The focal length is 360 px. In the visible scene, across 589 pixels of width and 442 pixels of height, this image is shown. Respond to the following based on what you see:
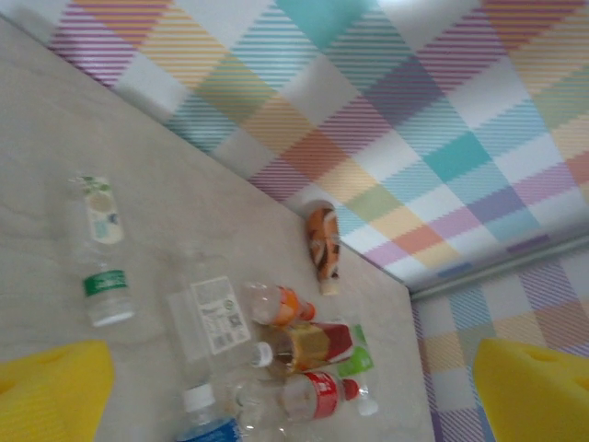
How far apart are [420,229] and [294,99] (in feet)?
1.383

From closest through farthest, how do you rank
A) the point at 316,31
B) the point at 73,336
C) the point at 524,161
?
the point at 73,336, the point at 316,31, the point at 524,161

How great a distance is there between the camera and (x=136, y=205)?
0.471 meters

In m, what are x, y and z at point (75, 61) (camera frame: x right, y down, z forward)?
(-0.295, -0.223, 0.495)

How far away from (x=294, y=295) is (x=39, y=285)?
12.64 inches

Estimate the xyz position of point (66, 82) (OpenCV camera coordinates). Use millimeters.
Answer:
(-295, -185, 474)

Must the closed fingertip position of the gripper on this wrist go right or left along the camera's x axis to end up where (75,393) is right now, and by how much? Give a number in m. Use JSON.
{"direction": "left", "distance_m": 0.048}

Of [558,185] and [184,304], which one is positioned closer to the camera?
[184,304]

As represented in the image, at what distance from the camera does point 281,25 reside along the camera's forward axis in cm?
45.5

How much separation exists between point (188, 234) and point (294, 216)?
10.42 inches

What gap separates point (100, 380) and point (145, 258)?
15.14 inches

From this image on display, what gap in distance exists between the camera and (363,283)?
810mm

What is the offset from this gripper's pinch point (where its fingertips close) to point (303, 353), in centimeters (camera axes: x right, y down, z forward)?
(1.8, 14.1, 39.3)

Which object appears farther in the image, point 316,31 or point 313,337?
point 313,337

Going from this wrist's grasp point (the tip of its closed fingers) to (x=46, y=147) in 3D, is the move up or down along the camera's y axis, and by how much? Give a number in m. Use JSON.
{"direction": "up", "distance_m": 0.122}

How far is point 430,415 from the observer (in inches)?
30.64

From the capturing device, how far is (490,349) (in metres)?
0.086

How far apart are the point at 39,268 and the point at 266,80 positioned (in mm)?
366

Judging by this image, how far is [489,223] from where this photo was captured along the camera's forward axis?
766 mm

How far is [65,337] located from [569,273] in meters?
0.935

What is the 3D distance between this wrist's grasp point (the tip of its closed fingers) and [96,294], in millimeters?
321

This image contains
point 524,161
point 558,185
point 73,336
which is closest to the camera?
point 73,336

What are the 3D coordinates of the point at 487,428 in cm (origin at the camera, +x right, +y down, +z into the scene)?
(41.9, 43.7, 75.7)

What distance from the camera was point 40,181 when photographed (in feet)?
1.295

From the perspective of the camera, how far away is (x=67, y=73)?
0.480 m

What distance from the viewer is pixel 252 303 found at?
19.05 inches

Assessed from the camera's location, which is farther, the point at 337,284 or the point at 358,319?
the point at 358,319
